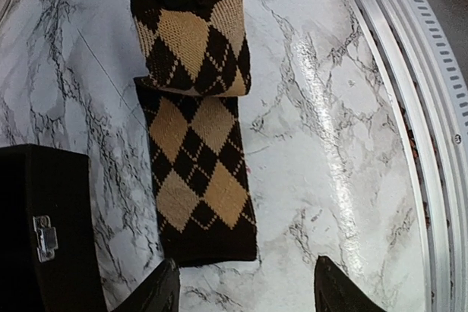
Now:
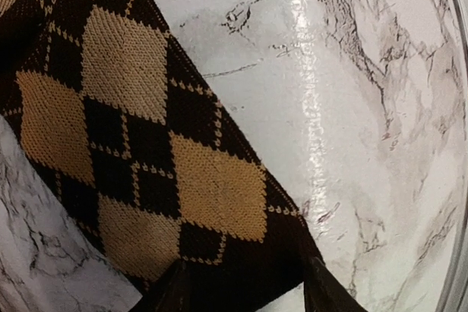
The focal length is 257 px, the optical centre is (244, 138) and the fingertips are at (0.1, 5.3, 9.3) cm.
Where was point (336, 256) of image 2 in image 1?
[327, 241]
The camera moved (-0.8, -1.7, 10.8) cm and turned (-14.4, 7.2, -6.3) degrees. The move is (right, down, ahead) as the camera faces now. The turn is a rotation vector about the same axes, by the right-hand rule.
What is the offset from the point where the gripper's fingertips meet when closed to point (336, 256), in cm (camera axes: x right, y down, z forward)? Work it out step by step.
In image 1: (327, 241)
Lens distortion: noticeable, but triangulation still works here
Without the rotation = (327, 241) rotated by (14.4, -7.2, 6.3) degrees = (281, 176)
Parallax in y = 176 − 256 = -80 px
Pixels from centre = 176 − 138 = 38 px
Depth = (focal length × move down − pixels from centre × move ahead) / parallax = (257 × (-1.7) − 38 × 10.8) / (-80) = (-436.9 − 410.4) / (-80) = -847.3 / (-80) = 10.6 cm
Right of the camera ≈ 4.3 cm
Down from the camera ≈ 5.5 cm
Offset = (right, down, depth) − fingertips = (4.3, 5.5, 10.6) − (0.1, 5.3, 9.3) = (4.2, 0.2, 1.3) cm
Between the fingers? maybe
